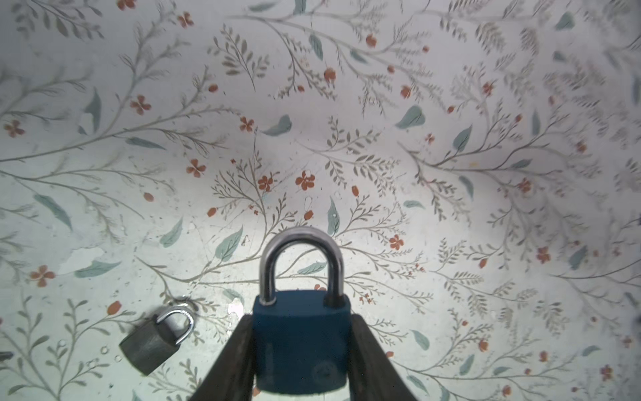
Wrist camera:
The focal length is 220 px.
Operator: If I exchange the positions of the small dark padlock at <148, 347> and the shackle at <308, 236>, which way does the shackle travel in this photo, right or left?
Robot: Left.
Operator: In a nearest-first ordering of the small dark padlock at <148, 347> and the shackle by distance from the camera, would placing the shackle first be correct or wrong?
Robot: Correct.
Operator: Using column numbers that increase to the right, is the column of the small dark padlock at <148, 347> the bigger number compared with the shackle?
Robot: No.
